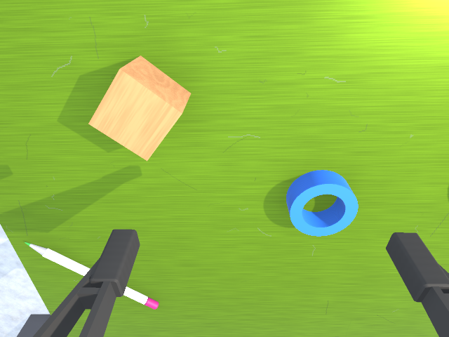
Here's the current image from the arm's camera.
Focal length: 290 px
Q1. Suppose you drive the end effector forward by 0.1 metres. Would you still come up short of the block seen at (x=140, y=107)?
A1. No

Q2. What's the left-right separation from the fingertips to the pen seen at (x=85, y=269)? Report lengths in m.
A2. About 0.15 metres left, I think.

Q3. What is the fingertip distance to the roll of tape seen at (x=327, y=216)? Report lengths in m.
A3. That's about 0.16 metres.

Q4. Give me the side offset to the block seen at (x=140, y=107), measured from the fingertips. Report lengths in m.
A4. 0.06 metres left, approximately.

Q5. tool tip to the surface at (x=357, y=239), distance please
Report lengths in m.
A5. I estimate 0.20 metres.

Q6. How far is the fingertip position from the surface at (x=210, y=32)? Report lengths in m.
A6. 0.13 metres.

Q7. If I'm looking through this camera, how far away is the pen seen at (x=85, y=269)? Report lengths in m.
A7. Approximately 0.28 metres.

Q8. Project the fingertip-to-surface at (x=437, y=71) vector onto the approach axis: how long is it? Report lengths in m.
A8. About 0.12 metres, forward only.

